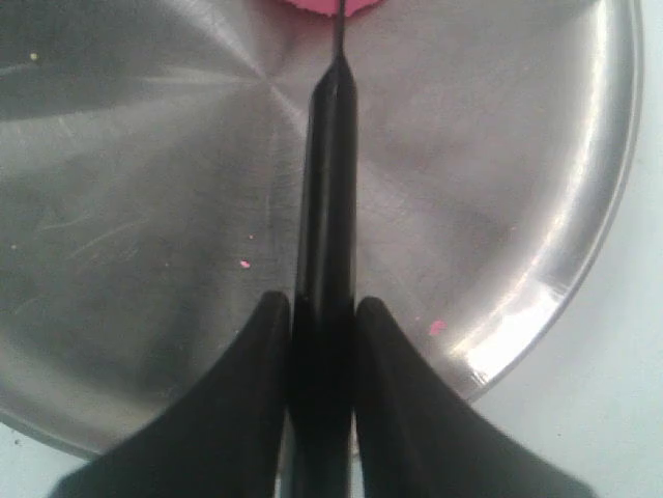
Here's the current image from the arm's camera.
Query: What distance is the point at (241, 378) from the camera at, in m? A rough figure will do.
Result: Approx. 0.09 metres
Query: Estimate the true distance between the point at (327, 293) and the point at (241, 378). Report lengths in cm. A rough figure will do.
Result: Approx. 3 centimetres
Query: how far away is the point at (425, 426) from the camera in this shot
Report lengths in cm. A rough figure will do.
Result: Approx. 7 centimetres
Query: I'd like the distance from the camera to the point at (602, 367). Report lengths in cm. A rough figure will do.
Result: Approx. 20 centimetres
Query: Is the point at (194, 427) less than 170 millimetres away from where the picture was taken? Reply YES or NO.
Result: YES
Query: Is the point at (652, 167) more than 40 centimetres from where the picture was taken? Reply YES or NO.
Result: NO
